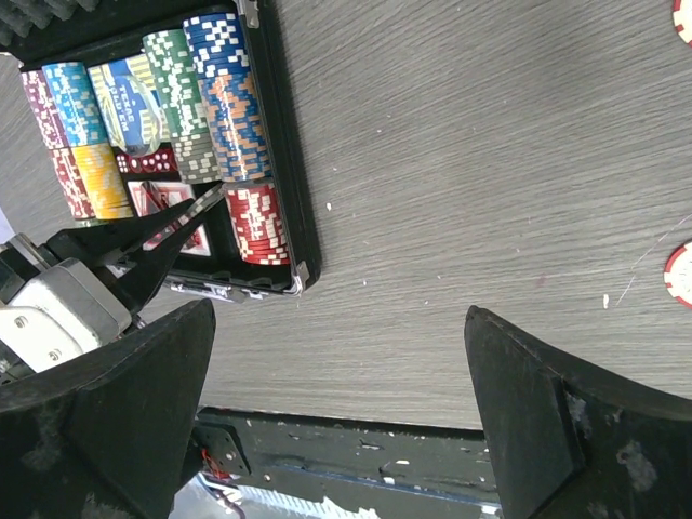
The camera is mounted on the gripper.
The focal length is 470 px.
<question>is the point at (x=136, y=280) further away than 10 cm from cam
Answer yes or no.</question>
<answer>Yes.</answer>
<question>am i right that the point at (x=71, y=436) is further from camera than the point at (x=212, y=74)
Answer yes or no.</question>
<answer>No.</answer>
<question>does the point at (x=64, y=204) sit closer to the lens than the point at (x=563, y=168) does
Answer yes or no.</question>
<answer>No.</answer>
<question>From the camera, how far is the point at (x=359, y=350)?</question>
<answer>About 38.1 cm from the camera.</answer>
<question>Depth of the point at (x=220, y=283) from the viewer?</question>
<answer>It's 38.8 cm away.</answer>
<question>Tell me the distance between the point at (x=212, y=74) and the point at (x=136, y=280).</question>
<answer>Best guess: 13.4 cm.</answer>
